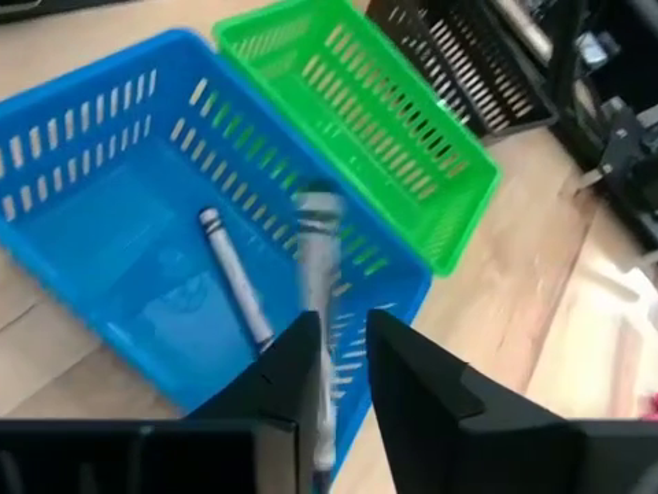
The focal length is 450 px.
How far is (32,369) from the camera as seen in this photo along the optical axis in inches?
5.92

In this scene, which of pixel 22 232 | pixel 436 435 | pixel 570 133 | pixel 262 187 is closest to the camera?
pixel 436 435

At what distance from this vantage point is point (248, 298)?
0.649 ft

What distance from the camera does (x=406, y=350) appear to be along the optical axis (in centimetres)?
8.1

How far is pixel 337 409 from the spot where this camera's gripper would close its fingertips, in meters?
0.06

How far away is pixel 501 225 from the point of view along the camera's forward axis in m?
0.36

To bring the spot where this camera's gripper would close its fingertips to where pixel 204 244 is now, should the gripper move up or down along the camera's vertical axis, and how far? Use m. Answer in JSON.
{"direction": "up", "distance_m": 0.020}

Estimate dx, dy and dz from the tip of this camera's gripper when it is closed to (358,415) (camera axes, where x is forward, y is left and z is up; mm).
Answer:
(41, -5, -37)

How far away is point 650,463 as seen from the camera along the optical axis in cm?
3.7

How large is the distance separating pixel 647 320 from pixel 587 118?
0.723 ft

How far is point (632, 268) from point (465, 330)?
0.28 metres

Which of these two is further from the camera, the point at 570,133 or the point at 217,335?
the point at 570,133

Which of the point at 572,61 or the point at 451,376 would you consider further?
the point at 572,61

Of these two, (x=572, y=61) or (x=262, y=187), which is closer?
(x=262, y=187)

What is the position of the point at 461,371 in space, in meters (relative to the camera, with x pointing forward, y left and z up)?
(0.073, -0.022, -0.020)

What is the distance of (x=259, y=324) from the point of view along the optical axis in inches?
7.75

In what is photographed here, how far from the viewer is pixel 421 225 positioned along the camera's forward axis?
27.8 cm

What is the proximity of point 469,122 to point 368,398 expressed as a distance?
22.1 centimetres

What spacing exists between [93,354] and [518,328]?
0.27m

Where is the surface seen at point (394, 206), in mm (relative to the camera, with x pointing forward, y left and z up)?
(293, -42, 26)

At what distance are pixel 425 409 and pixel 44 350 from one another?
14.7 cm

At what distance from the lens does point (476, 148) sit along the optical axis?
272 mm

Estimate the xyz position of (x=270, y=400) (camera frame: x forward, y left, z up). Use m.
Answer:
(0.061, 0.008, -0.021)

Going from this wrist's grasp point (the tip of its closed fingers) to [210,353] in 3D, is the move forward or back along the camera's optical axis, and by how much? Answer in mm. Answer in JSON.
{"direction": "forward", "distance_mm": 76}

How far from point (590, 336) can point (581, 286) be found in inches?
1.84

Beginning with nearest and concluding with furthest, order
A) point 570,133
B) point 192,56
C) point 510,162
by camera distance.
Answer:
point 192,56, point 510,162, point 570,133

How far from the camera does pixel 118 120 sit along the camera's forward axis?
0.585ft
